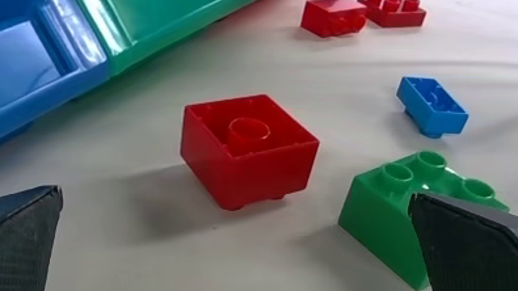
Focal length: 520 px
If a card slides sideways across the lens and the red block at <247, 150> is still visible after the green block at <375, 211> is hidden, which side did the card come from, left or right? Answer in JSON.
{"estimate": "right"}
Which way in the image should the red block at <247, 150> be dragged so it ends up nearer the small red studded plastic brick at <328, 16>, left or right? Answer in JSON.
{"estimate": "right"}
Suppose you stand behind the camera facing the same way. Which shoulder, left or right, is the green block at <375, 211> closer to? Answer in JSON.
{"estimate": "right"}
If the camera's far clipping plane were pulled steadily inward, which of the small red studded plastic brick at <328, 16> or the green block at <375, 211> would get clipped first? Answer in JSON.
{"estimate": "the small red studded plastic brick"}
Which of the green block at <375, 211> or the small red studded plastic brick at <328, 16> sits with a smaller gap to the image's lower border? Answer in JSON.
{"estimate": "the green block"}
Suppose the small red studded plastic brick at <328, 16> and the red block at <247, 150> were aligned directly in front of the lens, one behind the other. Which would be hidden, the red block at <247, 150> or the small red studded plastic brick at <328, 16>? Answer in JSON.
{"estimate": "the small red studded plastic brick"}
